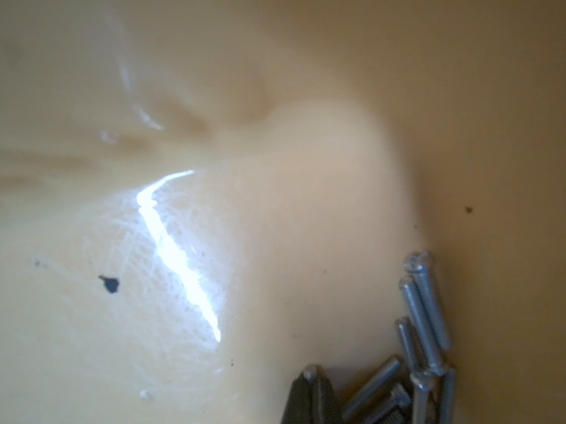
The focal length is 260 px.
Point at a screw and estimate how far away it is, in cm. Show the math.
Location: (410, 295)
Edges: (404, 277), (440, 375)
Apparent size = sqrt((440 - 404)^2 + (375 - 277)^2) = 104 px
Real size ≈ 3.8 cm
Depth = focal length * real size / apparent size = 260 * 3.8 / 104 = 9.5 cm
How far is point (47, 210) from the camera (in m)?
0.08
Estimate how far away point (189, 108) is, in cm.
7.3
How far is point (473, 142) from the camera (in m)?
0.08
